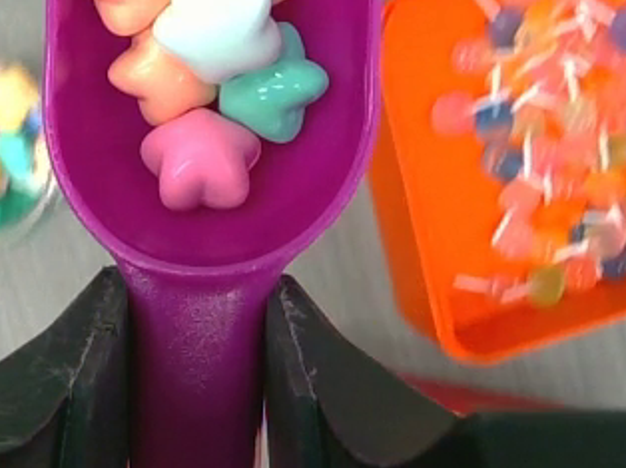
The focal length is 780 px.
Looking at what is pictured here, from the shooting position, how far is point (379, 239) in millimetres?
432

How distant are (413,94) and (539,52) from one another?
2.80 inches

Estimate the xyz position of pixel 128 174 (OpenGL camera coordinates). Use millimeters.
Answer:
(-33, 11, -137)

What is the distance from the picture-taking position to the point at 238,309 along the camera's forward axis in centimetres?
12.7

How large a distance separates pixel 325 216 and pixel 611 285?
36.9cm

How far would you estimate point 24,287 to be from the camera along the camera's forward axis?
37.9 centimetres

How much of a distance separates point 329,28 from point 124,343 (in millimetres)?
66

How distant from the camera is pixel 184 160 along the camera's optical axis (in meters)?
0.133

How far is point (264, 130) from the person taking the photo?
0.454ft

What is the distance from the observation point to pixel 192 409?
0.416 feet

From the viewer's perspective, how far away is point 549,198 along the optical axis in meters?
0.449

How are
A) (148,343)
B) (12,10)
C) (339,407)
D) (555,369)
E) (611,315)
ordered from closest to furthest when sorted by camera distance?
(339,407) → (148,343) → (12,10) → (611,315) → (555,369)

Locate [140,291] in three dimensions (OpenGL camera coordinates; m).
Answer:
(-0.028, -0.010, -0.127)

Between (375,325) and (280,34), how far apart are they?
317mm

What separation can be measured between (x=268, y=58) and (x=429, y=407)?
7.1 centimetres

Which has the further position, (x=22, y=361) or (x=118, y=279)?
(x=118, y=279)

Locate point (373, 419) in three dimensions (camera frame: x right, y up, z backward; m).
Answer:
(0.006, -0.019, -0.081)

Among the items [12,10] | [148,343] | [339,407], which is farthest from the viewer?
[12,10]

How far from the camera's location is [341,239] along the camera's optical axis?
425 mm

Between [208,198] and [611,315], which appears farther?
[611,315]

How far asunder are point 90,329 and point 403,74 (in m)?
0.336

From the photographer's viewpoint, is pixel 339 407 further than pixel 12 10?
No

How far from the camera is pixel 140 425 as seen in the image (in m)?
0.128
